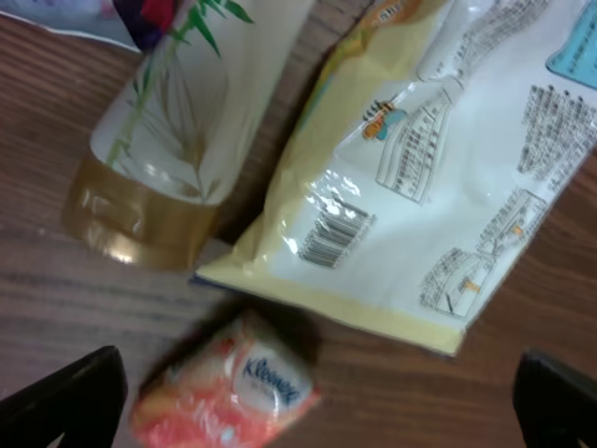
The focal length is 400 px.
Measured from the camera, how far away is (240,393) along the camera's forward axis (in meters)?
0.17

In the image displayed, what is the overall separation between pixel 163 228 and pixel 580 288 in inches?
8.40

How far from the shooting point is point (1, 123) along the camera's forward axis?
158 millimetres

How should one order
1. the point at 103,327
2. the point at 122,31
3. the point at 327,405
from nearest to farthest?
the point at 122,31
the point at 103,327
the point at 327,405

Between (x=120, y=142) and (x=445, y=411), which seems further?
(x=445, y=411)

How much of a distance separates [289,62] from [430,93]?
59mm

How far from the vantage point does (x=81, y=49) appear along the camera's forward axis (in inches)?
6.02

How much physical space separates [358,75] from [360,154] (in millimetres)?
28

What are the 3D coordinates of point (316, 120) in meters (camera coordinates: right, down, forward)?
(0.006, -0.036, 0.140)

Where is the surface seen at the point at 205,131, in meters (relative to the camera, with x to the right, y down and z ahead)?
(-0.026, -0.027, 0.117)

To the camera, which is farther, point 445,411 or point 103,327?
point 445,411

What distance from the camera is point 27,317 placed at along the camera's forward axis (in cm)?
18.3

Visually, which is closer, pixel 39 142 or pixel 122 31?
pixel 122 31

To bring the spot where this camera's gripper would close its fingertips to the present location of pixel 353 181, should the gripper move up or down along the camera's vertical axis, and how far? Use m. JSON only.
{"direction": "up", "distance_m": 0.049}

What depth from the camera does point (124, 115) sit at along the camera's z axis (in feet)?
0.39

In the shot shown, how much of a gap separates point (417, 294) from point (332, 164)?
2.54 inches

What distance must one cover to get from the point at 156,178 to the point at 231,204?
0.06 metres

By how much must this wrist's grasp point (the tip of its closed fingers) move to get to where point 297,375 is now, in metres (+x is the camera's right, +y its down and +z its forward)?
(-0.004, 0.032, 0.083)

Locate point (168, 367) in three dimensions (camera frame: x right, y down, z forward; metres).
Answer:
(-0.063, 0.070, 0.198)

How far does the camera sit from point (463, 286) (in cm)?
16.1

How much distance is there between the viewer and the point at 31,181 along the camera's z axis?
0.17m

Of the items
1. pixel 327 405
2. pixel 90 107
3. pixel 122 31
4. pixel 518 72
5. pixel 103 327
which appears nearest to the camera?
pixel 122 31

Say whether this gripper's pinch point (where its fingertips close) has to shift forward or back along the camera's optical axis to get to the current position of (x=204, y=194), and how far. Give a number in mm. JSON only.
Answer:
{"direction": "forward", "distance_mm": 31}

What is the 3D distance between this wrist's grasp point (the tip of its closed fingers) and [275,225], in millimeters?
57

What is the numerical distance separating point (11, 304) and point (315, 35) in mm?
173

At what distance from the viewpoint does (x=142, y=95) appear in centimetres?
11.4

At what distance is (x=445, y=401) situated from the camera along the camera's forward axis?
223 mm
